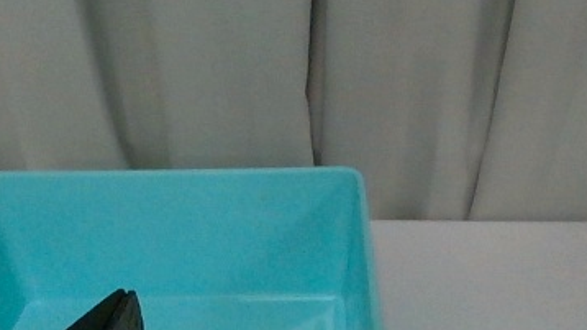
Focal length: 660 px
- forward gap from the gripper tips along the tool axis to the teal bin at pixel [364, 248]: 7.5 inches
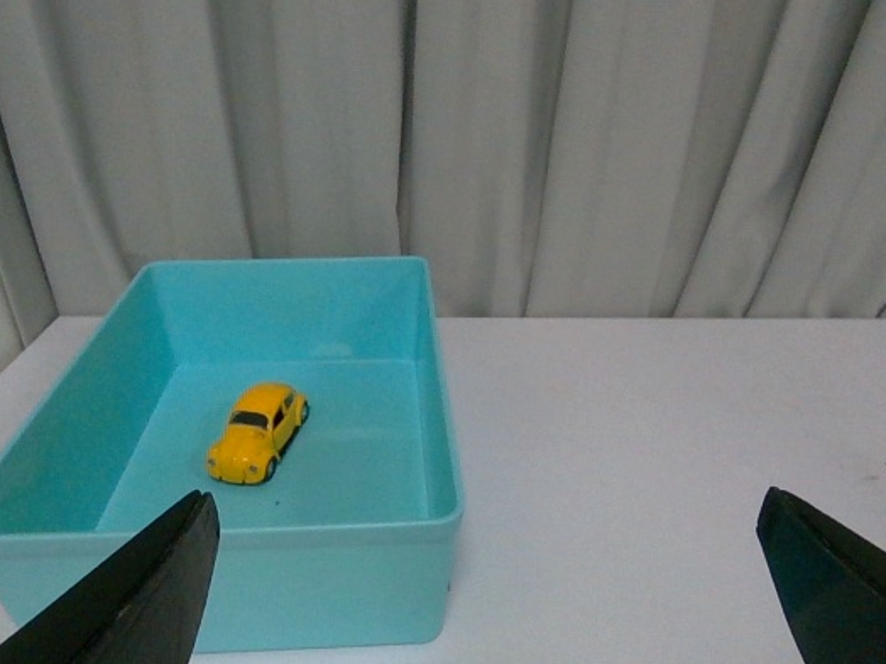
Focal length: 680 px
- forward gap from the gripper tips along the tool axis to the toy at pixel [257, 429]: 11.5 inches
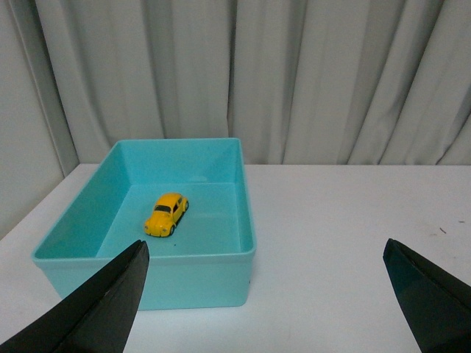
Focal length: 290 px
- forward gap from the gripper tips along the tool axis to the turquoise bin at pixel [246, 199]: 9.4 inches
